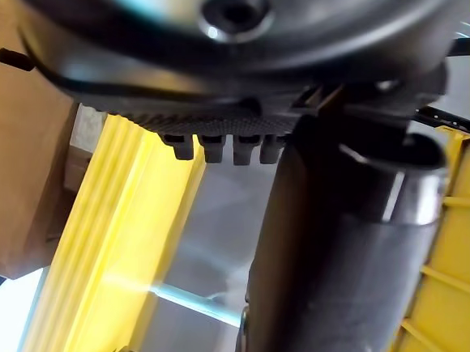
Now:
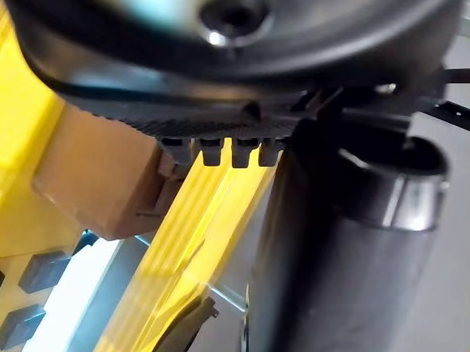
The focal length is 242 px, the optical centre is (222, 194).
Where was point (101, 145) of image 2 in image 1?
out of view
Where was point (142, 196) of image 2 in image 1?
[49, 217]
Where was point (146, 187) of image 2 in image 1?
[52, 206]
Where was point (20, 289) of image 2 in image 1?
out of view
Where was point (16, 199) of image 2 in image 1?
out of view
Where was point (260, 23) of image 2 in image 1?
on the gripper
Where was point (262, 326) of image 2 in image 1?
on the gripper
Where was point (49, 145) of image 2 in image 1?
out of view
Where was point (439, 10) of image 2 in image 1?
on the gripper
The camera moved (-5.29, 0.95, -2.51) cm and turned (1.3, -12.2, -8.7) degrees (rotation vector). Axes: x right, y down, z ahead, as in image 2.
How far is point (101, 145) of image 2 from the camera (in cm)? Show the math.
Match in image 1: out of view, so can't triangulate
Depth ≈ 58.8 cm
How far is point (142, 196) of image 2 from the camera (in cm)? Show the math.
Match in image 1: (49, 217)
Lens distortion: small
With the camera's turn undone = (49, 217) rotated by (-1.3, 12.2, 8.7) degrees = (116, 200)
Parallax in x = 116 - 142 = -26 px
Pixels from centre = 116 - 222 = -106 px
Depth = (focal length · move right - pixels from centre · move ahead) / parallax = (242 · (-5.29) - (-106) · (-2.51)) / (-26) = (-1280.18 - 266.06) / (-26) = -1546.24 / (-26) = 59.5 cm
